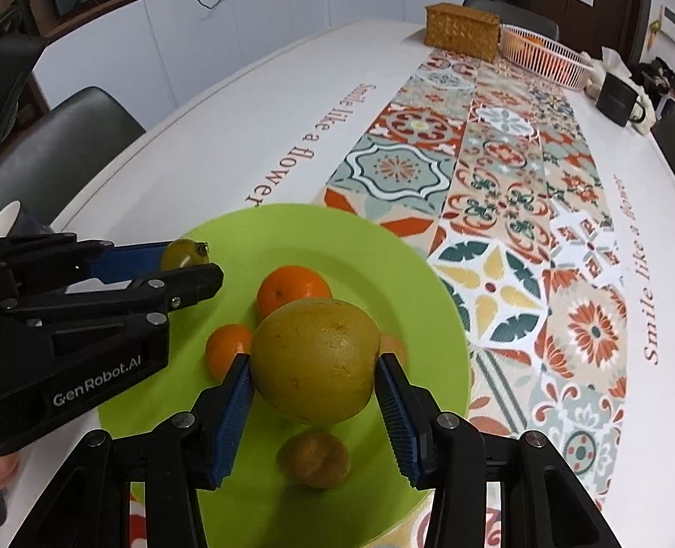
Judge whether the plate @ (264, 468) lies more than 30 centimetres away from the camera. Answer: no
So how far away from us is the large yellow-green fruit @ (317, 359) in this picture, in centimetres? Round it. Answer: Somewhere near 9 centimetres.
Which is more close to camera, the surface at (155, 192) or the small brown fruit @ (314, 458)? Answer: That's the small brown fruit @ (314, 458).
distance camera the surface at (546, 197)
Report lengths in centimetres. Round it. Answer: Maybe 25 centimetres.
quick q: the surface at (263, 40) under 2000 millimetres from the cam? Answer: yes
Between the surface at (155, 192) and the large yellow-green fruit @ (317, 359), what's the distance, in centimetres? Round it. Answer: Around 27 centimetres, point to point.
